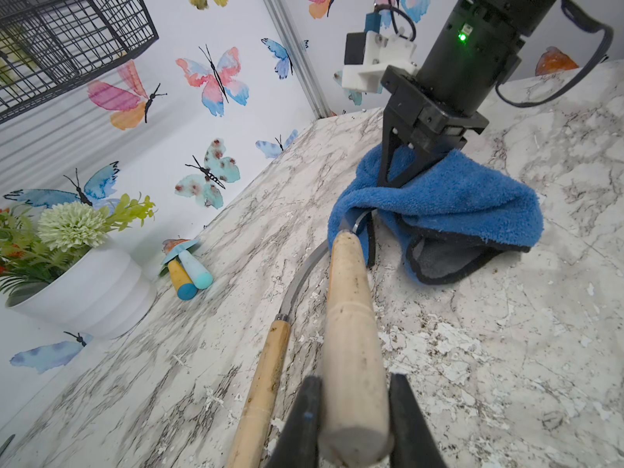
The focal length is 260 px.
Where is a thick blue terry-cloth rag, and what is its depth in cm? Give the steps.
Pixel: (463, 213)
Endpoints: (350, 184), (529, 248)
Size in pixels = sqrt((529 - 350)^2 + (248 - 184)^2) = 190 px
Actual size ≈ 17.0 cm
Distance = focal length * actual size / size in pixels = 260 * 17.0 / 190 = 23.3 cm
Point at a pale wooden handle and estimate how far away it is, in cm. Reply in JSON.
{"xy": [247, 447], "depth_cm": 19.5}
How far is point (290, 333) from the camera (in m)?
0.27
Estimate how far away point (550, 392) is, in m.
0.16
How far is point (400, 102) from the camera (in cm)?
19.0
